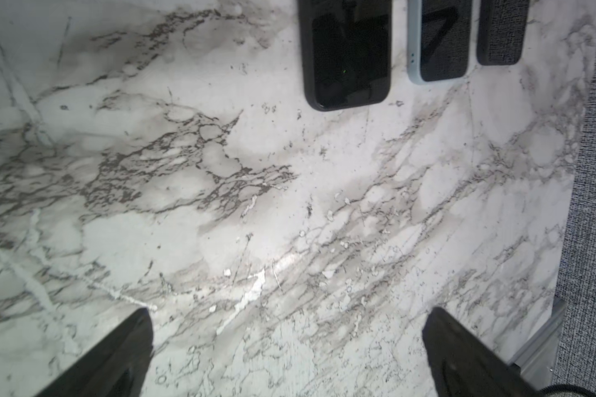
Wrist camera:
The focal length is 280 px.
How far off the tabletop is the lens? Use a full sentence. The lens's height over the tabletop is 6.4 in.
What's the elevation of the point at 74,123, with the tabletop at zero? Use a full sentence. Relative to the tabletop, the height of the point at 74,123 is 0.0 in.
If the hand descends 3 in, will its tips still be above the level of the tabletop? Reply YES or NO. YES.
